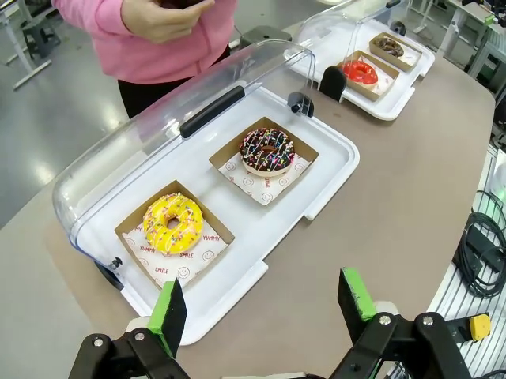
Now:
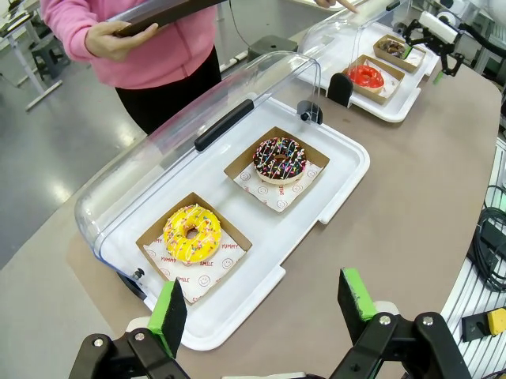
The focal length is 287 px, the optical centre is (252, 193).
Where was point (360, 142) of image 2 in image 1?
[350, 138]
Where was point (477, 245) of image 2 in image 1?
[463, 250]
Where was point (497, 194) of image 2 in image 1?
[485, 200]
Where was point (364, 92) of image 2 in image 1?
[357, 88]
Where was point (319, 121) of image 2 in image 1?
[309, 114]
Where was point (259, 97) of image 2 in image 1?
[249, 86]
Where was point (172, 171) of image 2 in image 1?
[156, 157]
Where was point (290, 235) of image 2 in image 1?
[274, 229]
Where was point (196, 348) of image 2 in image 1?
hidden
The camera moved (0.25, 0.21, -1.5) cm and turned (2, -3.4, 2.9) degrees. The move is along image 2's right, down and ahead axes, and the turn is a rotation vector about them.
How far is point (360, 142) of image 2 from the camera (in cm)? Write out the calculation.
In image 1: (350, 138)
Lens distortion: too large to triangulate
Depth by eye ≈ 55.4 cm
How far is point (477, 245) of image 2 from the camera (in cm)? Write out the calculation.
In image 1: (463, 250)
Lens distortion: too large to triangulate
Depth by eye ≈ 54.3 cm
